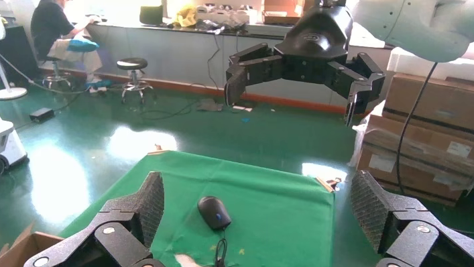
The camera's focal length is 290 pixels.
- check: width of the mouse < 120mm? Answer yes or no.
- yes
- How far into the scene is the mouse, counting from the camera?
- It's roughly 701mm from the lens.
